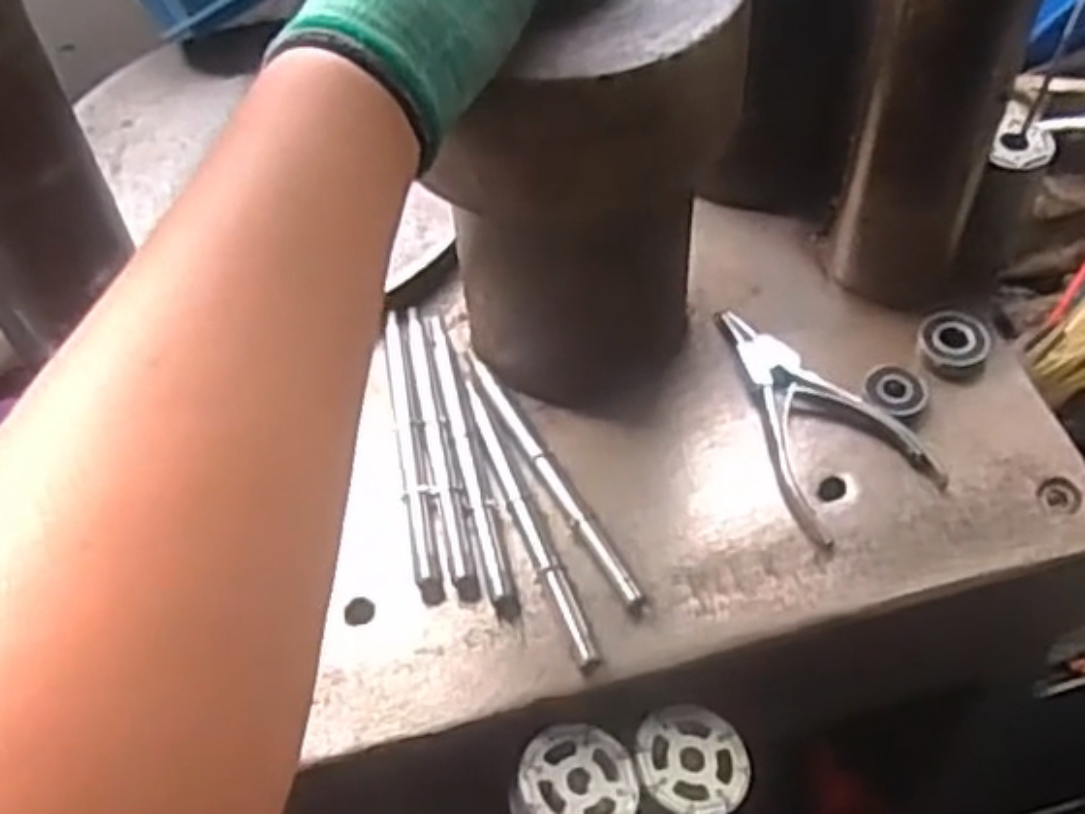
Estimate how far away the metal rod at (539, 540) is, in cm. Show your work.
Edge pixels: (461, 372), (597, 666)
True size parallel to the image plane ≈ 15.1 cm
Size in the image = √((597 - 461)² + (666 - 372)²) = 324 px
Focal length ≈ 1160 px
Distance = focal length · true size / size in the image = 1160 · 15.1 / 324 = 54.1 cm
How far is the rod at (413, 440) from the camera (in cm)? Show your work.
Edge pixels: (391, 311), (433, 606)
True size parallel to the image plane ≈ 14.4 cm
Size in the image = √((433 - 391)² + (606 - 311)²) = 298 px
Distance = focal length · true size / size in the image = 1160 · 14.4 / 298 = 56.1 cm
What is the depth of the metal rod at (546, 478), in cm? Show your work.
Edge pixels: (464, 353), (641, 605)
True size parallel to the image plane ≈ 14.6 cm
Size in the image = √((641 - 464)² + (605 - 353)²) = 308 px
Distance = focal length · true size / size in the image = 1160 · 14.6 / 308 = 55.0 cm
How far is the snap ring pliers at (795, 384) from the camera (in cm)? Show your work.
Edge pixels: (716, 317), (832, 545)
True size parallel to the image plane ≈ 12.4 cm
Size in the image = √((832 - 716)² + (545 - 317)²) = 256 px
Distance = focal length · true size / size in the image = 1160 · 12.4 / 256 = 56.2 cm
